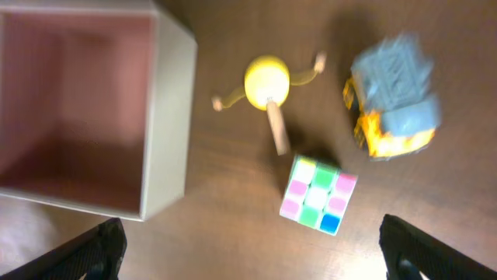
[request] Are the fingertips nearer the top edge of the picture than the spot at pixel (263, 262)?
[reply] Yes.
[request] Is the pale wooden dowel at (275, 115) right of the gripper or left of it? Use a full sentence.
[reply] Horizontally, the pale wooden dowel at (275, 115) is offset from the gripper to the right.
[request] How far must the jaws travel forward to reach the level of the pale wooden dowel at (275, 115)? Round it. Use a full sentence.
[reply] To be level with the pale wooden dowel at (275, 115), the gripper must still advance 20 cm.
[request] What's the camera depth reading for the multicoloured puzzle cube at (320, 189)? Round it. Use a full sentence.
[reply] The multicoloured puzzle cube at (320, 189) lies at roughly 24 cm from the camera.
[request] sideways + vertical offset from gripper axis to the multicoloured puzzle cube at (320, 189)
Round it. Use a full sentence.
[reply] Move the gripper 7 cm to the right and 7 cm down.
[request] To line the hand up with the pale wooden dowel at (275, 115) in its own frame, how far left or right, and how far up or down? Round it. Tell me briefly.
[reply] Move 3 cm to the right and 2 cm down.
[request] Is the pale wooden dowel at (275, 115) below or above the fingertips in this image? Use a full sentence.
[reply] In the image, the pale wooden dowel at (275, 115) is above the fingertips.
